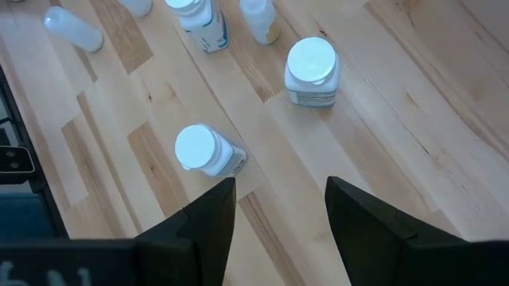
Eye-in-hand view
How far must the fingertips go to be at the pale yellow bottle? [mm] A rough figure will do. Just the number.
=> 211
